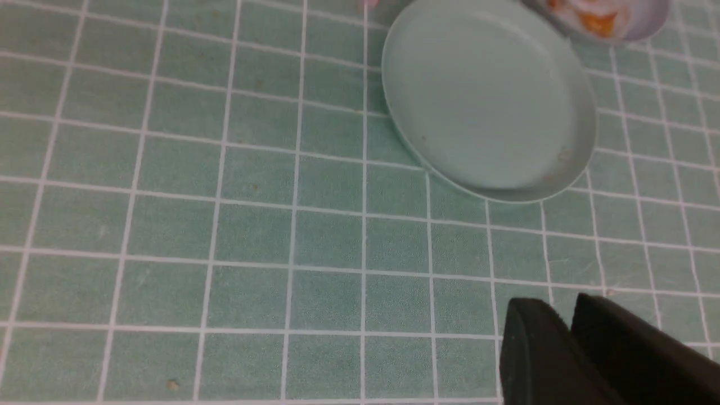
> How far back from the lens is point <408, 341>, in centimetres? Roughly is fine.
33 centimetres
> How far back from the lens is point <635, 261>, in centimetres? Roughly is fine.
42 centimetres
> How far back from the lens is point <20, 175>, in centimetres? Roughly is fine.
29 centimetres
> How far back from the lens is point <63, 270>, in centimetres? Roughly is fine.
29 centimetres
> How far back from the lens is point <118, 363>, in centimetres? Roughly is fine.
28 centimetres
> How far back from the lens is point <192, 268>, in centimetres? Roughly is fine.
31 centimetres
